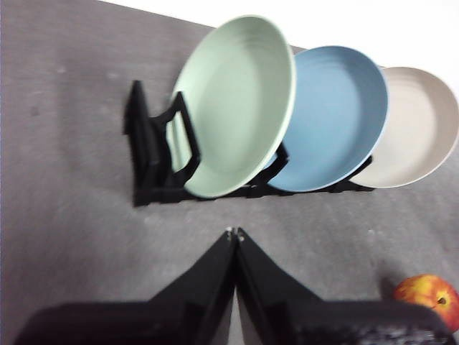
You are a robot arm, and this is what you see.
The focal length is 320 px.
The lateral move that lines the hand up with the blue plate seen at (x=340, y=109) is 0.136 m to the right.
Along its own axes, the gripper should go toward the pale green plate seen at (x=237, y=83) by 0.002 m to the right and 0.037 m up.
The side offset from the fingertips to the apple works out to 0.229 m to the right.
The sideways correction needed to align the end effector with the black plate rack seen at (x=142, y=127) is 0.097 m to the left.
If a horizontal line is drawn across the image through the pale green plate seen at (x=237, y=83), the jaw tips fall below it.
